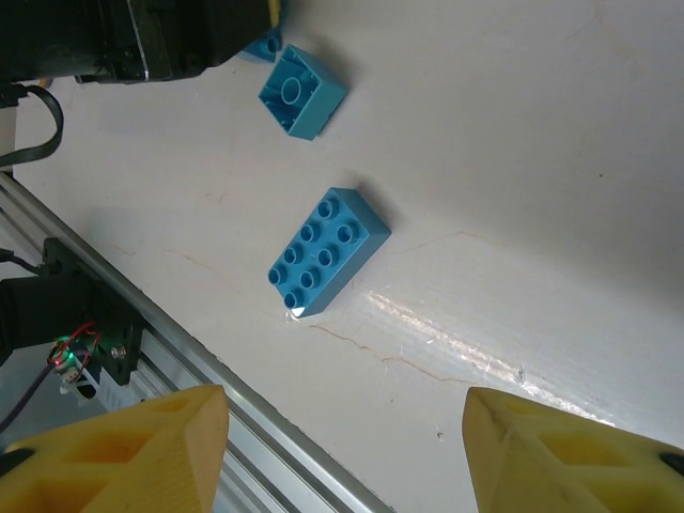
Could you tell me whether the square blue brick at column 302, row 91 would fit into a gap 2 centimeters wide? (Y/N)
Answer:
N
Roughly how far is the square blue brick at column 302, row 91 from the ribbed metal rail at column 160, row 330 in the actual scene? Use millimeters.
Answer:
Approximately 234 millimeters
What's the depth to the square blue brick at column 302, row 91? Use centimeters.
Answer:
Approximately 20.2 centimeters
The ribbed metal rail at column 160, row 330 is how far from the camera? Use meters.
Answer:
Approximately 0.339 meters
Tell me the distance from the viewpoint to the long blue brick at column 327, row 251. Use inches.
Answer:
Approximately 7.7 inches
